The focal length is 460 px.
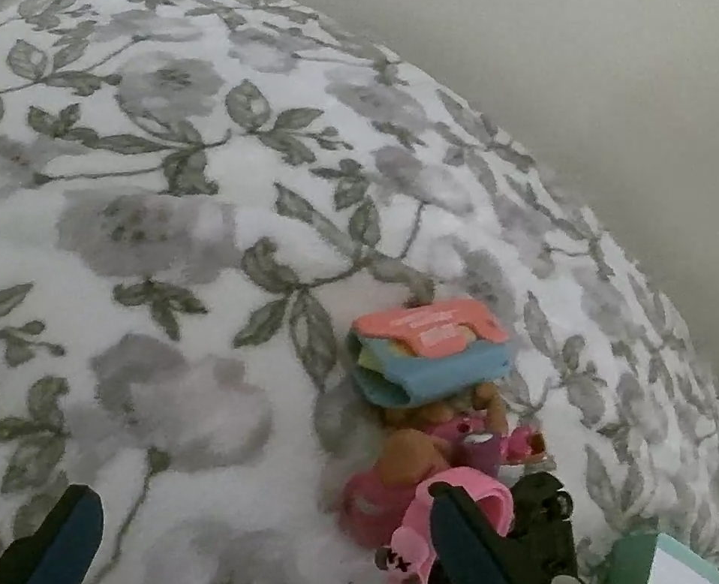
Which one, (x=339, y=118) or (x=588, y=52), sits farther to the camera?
(x=588, y=52)

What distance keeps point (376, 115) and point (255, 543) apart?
0.867 ft

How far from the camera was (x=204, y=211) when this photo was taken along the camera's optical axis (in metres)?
0.190

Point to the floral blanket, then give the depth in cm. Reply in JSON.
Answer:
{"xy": [40, 227], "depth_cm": 15.6}

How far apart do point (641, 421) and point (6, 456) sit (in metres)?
0.352

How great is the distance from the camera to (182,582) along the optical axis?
0.390 ft

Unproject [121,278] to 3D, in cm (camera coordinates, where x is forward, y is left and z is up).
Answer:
(16.3, 9.2, 0.7)

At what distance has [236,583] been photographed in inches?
4.97

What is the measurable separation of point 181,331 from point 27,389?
62 millimetres

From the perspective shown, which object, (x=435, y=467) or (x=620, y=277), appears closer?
(x=435, y=467)

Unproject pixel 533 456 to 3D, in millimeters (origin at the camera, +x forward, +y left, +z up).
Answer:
(169, -73, -62)

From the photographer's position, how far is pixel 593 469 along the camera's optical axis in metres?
0.222

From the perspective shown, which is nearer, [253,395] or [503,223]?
[253,395]

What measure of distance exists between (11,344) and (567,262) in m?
0.329

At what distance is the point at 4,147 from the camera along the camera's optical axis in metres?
0.171

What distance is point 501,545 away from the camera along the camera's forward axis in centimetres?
8.3

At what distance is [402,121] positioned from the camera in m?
0.306

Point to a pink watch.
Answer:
(423,546)

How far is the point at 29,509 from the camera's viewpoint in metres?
0.107
